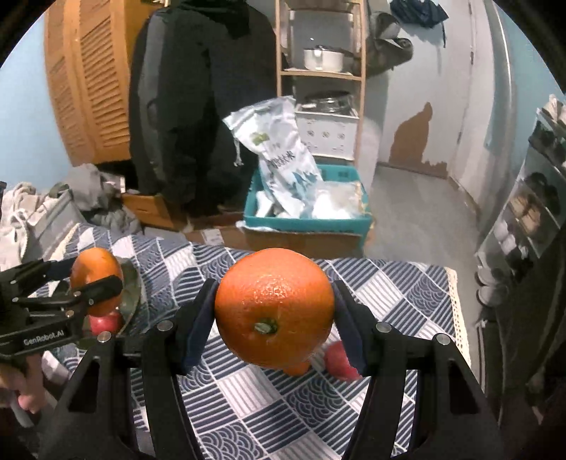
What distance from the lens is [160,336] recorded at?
0.064 m

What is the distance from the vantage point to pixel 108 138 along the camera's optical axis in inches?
28.16

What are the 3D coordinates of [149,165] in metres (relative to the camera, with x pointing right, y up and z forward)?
(-0.446, 0.230, 0.673)

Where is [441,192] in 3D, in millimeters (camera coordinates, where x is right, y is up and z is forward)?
(1241, 268, 1247)

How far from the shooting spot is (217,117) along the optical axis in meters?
0.575

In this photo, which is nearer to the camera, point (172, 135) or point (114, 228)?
point (172, 135)

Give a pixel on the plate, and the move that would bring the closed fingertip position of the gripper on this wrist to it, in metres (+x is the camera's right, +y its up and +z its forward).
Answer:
(132,290), offset (-0.323, -0.104, 0.278)

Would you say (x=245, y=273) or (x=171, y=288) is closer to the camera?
(x=245, y=273)

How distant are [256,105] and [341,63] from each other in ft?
1.292

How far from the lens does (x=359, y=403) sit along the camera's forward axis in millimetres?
238

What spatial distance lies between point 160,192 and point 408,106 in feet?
5.253

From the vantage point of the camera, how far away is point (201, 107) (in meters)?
0.535

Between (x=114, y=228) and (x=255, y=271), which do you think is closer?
(x=255, y=271)

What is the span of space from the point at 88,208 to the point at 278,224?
35.29 inches

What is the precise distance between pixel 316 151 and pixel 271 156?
25.6 centimetres

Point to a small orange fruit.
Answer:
(296,369)

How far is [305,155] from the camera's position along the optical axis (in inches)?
26.46

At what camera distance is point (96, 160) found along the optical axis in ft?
2.655

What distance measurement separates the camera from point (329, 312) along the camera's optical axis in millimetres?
94
